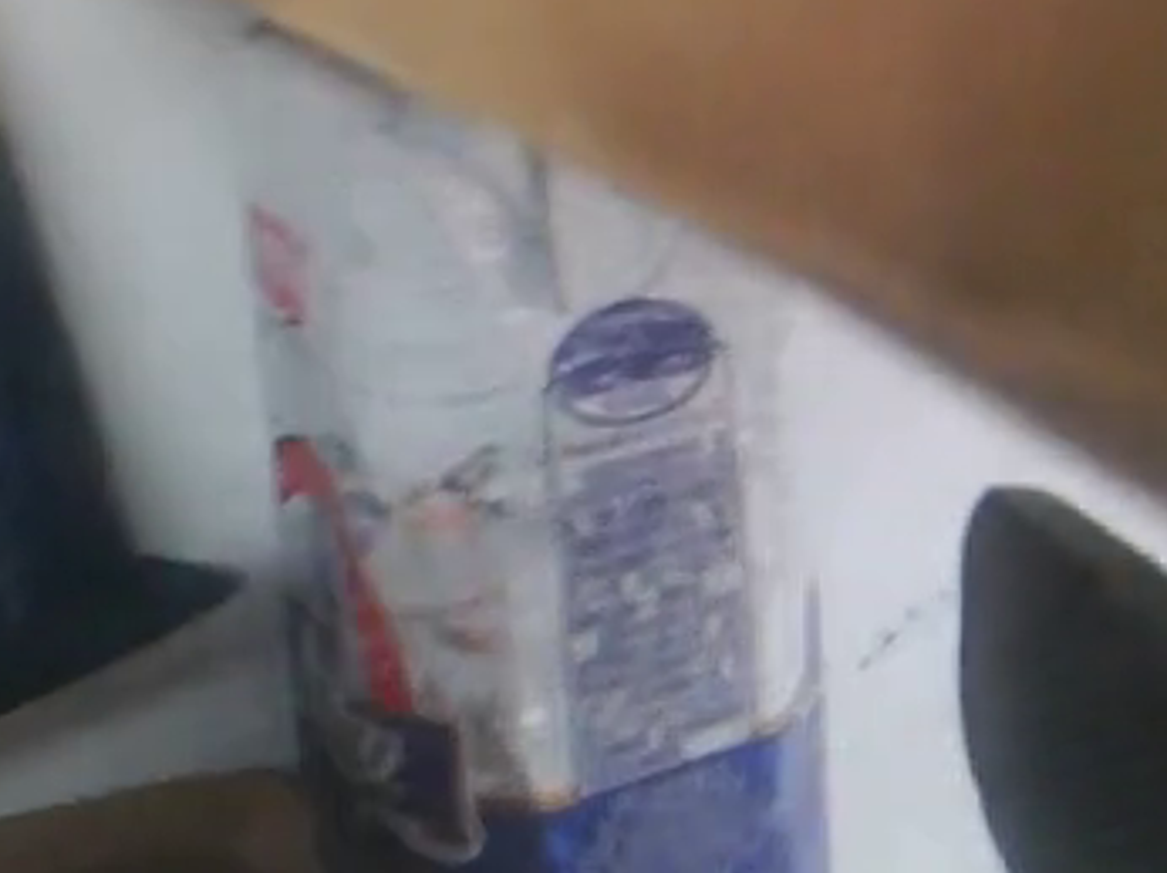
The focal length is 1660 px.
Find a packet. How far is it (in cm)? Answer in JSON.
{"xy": [554, 635], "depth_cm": 14.5}
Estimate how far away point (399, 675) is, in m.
0.147
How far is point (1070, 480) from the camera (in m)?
0.228
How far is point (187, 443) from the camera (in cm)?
17.6
